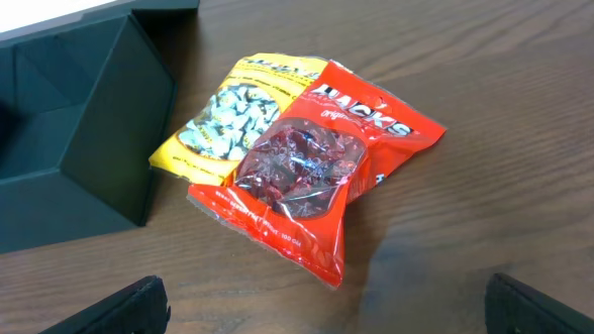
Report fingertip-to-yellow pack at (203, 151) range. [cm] 19.3
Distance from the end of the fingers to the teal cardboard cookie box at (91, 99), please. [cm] 22.5
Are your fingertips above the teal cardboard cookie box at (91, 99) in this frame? no
